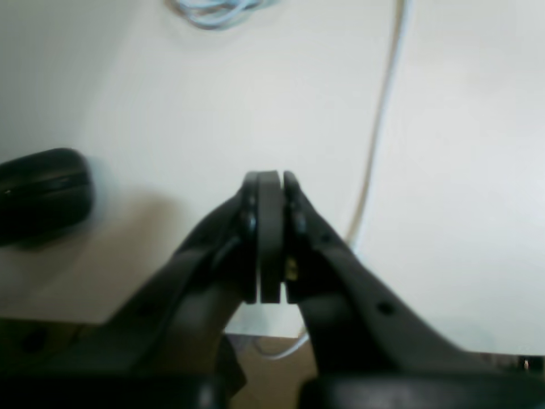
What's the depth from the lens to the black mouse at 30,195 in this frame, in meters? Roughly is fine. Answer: 0.22 m
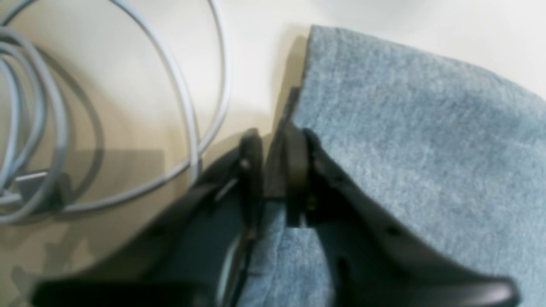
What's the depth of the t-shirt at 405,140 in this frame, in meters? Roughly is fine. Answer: 0.13 m
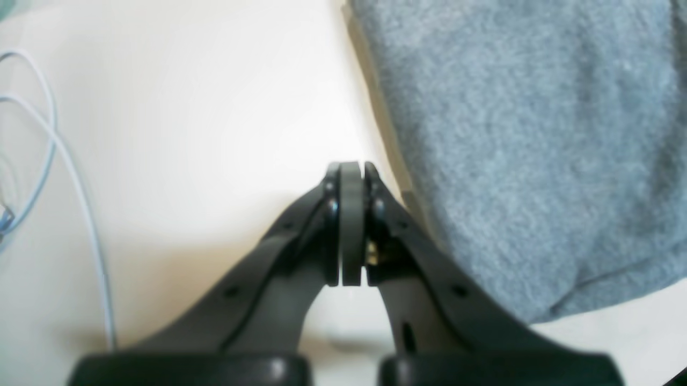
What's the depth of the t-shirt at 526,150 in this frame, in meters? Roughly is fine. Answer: 0.14 m
